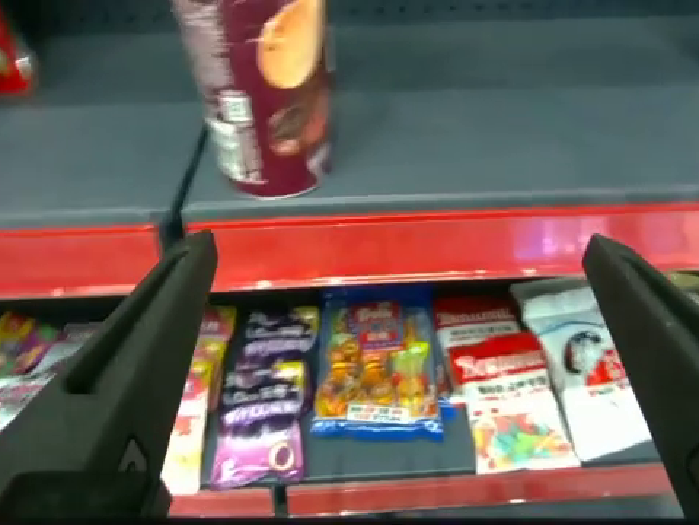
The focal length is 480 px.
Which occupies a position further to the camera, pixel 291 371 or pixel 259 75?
pixel 291 371

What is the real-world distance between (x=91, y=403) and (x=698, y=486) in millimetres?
105

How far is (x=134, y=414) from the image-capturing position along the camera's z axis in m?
0.08

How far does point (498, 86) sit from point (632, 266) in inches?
11.85

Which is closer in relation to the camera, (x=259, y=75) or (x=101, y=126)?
(x=259, y=75)

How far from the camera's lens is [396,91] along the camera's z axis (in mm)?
371

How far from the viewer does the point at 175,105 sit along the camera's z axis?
0.37 meters

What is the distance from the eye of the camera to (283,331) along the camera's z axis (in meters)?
0.69

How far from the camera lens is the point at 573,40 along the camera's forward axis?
43.7cm

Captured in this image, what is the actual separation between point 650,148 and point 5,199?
15.80 inches

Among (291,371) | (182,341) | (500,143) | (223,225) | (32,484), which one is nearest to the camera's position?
(32,484)

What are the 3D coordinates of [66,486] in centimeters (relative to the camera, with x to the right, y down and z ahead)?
(-3.6, 2.9, 6.2)

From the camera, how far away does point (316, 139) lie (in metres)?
0.26

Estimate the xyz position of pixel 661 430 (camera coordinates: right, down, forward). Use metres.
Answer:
(0.063, 0.034, 0.093)

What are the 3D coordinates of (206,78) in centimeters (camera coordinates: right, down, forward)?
(-7.0, -9.0, 23.5)

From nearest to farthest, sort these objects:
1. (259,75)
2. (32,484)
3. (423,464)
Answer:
(32,484), (259,75), (423,464)

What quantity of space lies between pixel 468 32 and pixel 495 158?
221 mm

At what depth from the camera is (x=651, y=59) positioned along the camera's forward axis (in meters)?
0.40

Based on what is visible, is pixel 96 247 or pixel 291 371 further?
pixel 291 371

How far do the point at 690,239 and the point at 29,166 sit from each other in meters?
0.41

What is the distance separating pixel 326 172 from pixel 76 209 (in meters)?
0.15

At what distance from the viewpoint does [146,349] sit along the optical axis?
87mm

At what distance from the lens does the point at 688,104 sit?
0.34 meters
